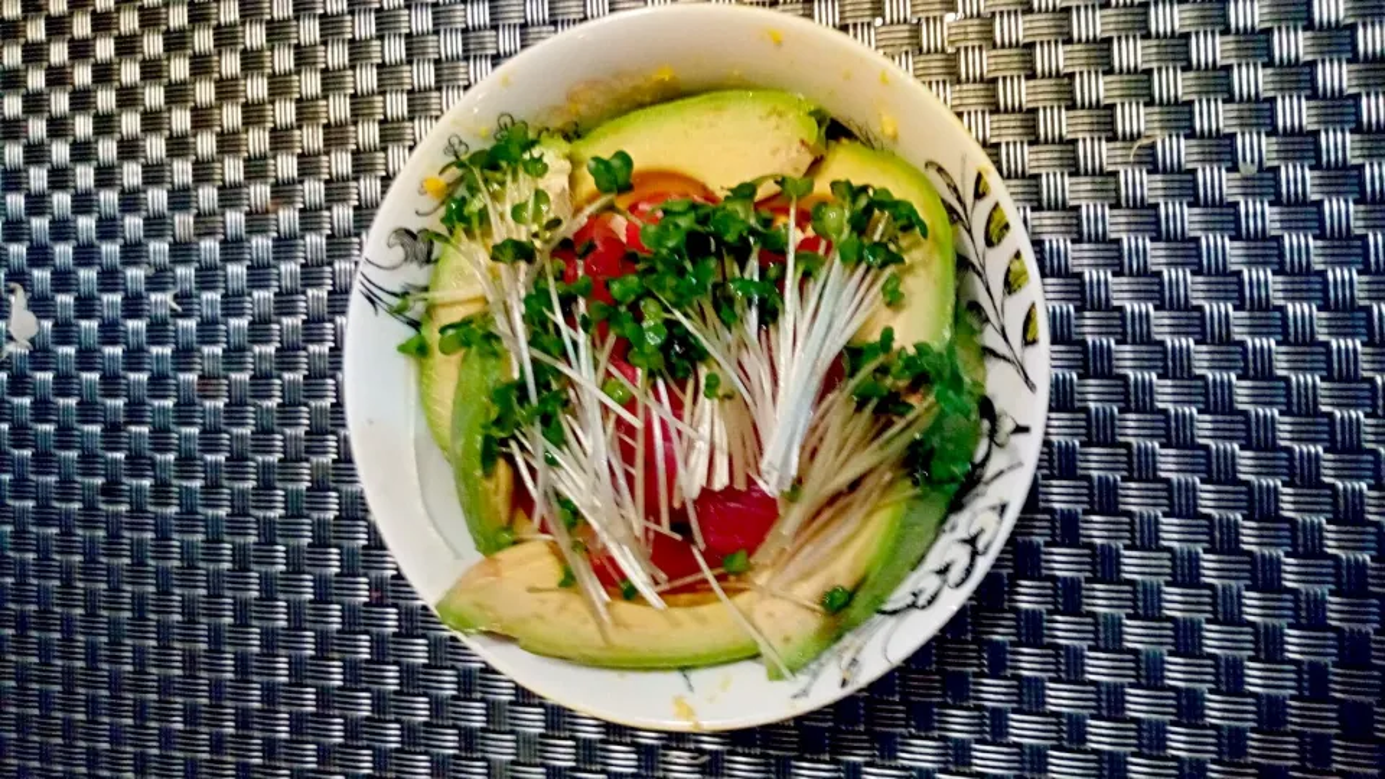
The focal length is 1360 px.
Q1. Which would the camera see as farther away: pixel (928, 452) or pixel (1267, 160)?
A) pixel (928, 452)
B) pixel (1267, 160)
A1. B

Q2. Let me know the depth of the food in bowl.
A) 637 mm
B) 290 mm
A2. B

Q3. Pixel (88, 214) vs pixel (713, 29): how much deeper into the scene is the first?
A) 93 mm
B) 149 mm
A3. A

Q4. How far are pixel (928, 452) and the food in bowl at (694, 380) from each other?
A) 30 mm
B) 10 mm
C) 17 mm
D) 51 mm
A4. D

